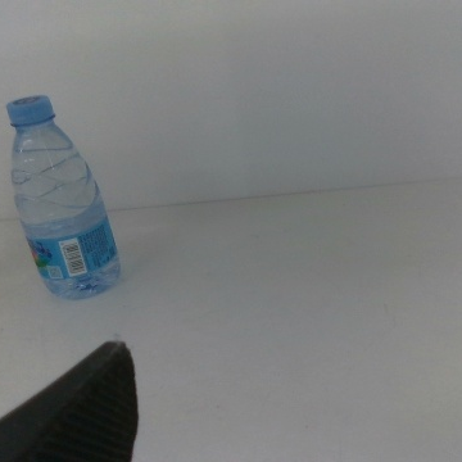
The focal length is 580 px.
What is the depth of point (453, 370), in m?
0.38
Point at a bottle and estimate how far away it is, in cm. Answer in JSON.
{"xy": [59, 204], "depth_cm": 46.1}
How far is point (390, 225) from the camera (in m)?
0.57
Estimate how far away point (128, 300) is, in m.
0.48
